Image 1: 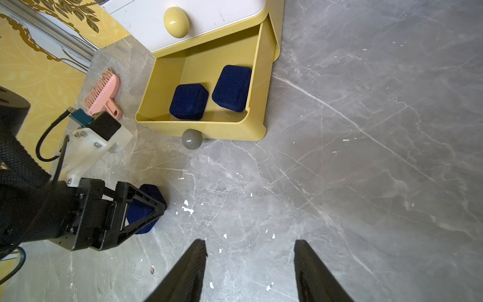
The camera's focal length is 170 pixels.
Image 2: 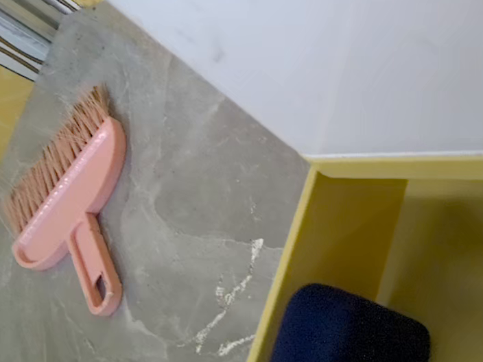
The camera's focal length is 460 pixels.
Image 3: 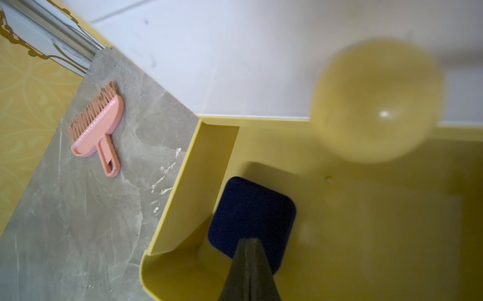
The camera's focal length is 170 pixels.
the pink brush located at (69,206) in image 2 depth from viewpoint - 38.7 centimeters.
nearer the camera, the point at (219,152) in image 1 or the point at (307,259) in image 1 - The point at (307,259) in image 1.
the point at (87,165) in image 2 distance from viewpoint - 39.1 centimeters.
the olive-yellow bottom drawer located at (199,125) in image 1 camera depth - 22.0 centimeters.
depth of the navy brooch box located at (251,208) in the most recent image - 12.8 centimeters.
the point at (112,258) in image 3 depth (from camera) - 20.0 centimeters.
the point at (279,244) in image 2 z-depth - 23.0 centimeters.
